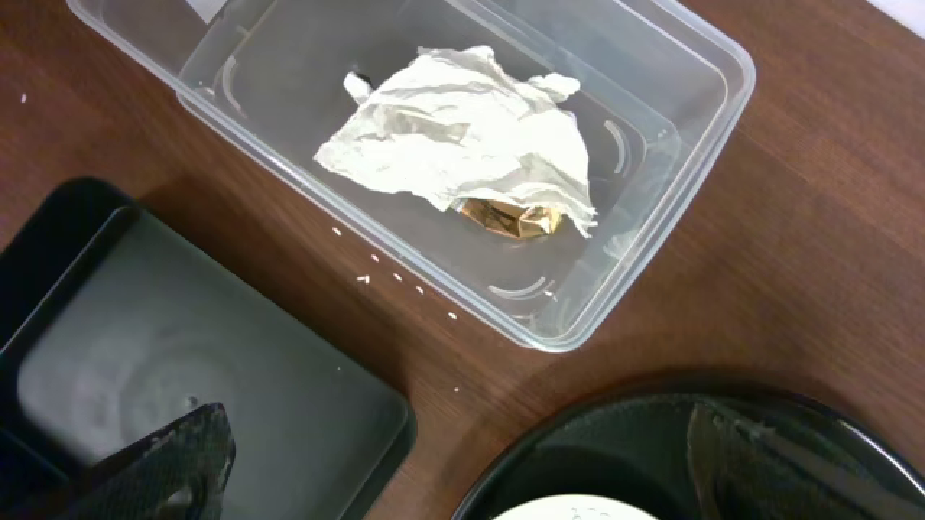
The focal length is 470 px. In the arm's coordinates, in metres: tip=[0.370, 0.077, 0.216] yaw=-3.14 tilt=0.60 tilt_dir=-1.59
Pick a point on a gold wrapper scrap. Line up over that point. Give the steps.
Gold wrapper scrap: at (518, 223)
Spot straight below the gripper: (457, 359)
Offset right in the picture: about 0.037 m
Offset up in the picture: about 0.087 m
Picture right, in the arm's axes = (cos(yaw), sin(yaw)) = (cos(-3.14), sin(-3.14)) = (-1.000, -0.002)
Picture up, in the arm's axes = (-sin(yaw), cos(yaw)) = (0.002, -1.000)
Move = offset right * picture right + offset up * picture up = 0.037 * (-1.000, -0.002) + 0.087 * (0.002, -1.000) = (-0.037, -0.087) m
Target = tip + move = (0.370, 0.077) + (-0.037, -0.087) = (0.333, -0.010) m
Length of the move = sqrt((-0.037)^2 + (-0.087)^2) = 0.095 m
Lined up before moving (within 0.02 m)? 0.095 >= 0.02, so no
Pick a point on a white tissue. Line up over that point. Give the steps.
White tissue: at (457, 135)
Spot straight below the gripper: (457, 359)
Offset right in the picture: about -0.002 m
Offset up in the picture: about 0.139 m
Picture right, in the arm's axes = (cos(yaw), sin(yaw)) = (cos(-3.14), sin(-3.14)) = (-1.000, -0.002)
Picture up, in the arm's axes = (-sin(yaw), cos(yaw)) = (0.002, -1.000)
Move = offset right * picture right + offset up * picture up = -0.002 * (-1.000, -0.002) + 0.139 * (0.002, -1.000) = (0.002, -0.139) m
Target = tip + move = (0.370, 0.077) + (0.002, -0.139) = (0.372, -0.062) m
Length of the move = sqrt(0.002^2 + (-0.139)^2) = 0.139 m
Lined up before moving (within 0.02 m)? 0.139 >= 0.02, so no
